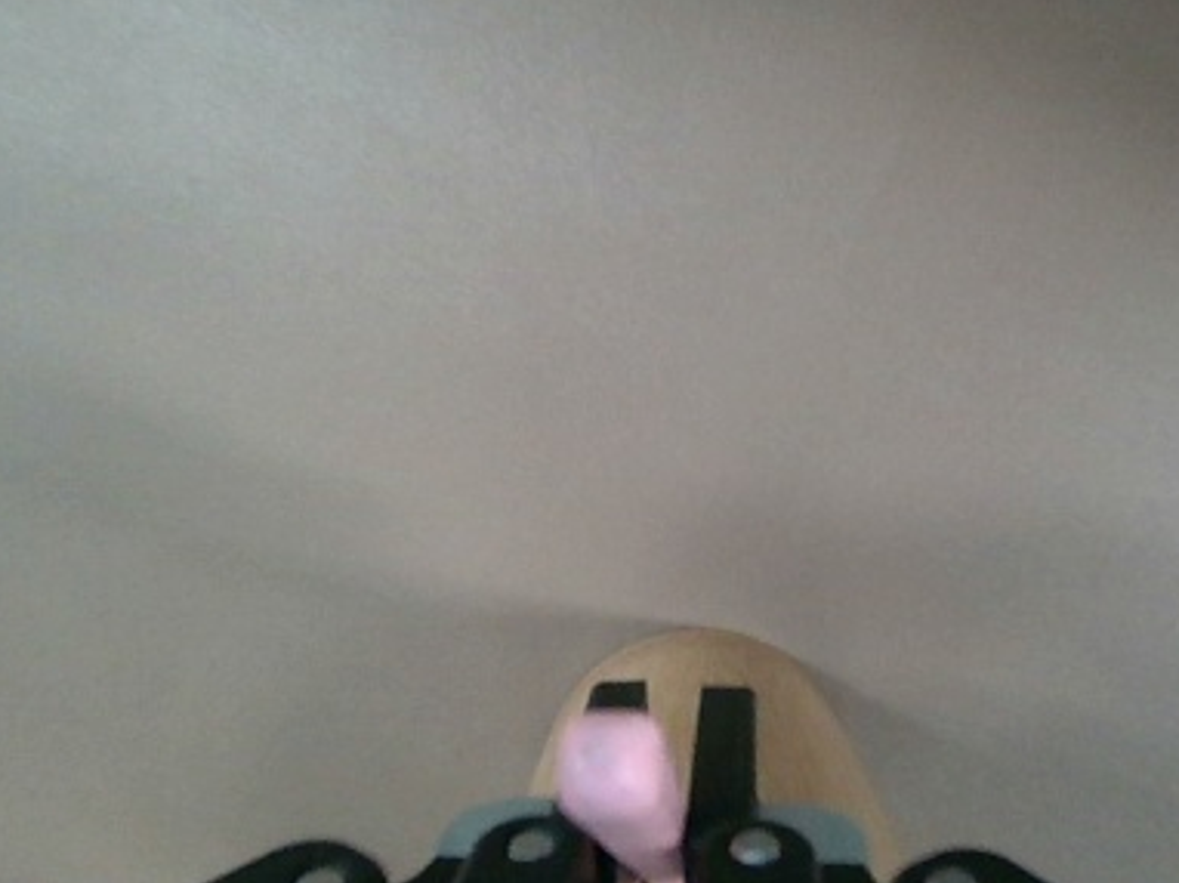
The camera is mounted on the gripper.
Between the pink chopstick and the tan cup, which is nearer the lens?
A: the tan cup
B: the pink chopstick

B

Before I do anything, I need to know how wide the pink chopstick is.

14 mm

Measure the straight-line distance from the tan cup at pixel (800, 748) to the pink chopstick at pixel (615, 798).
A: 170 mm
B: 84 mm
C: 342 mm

A

